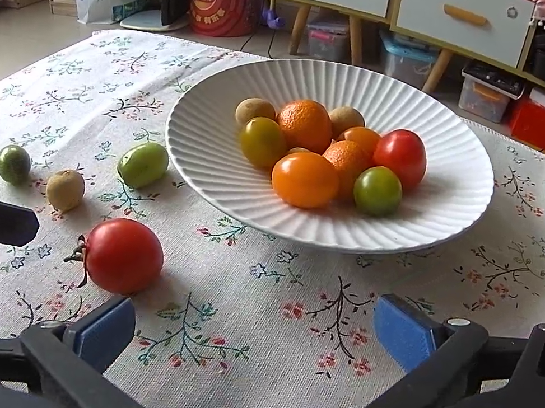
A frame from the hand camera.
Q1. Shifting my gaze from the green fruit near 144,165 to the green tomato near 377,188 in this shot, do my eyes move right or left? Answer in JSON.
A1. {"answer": "right"}

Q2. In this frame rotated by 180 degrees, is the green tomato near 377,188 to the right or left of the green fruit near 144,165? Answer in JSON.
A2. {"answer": "left"}

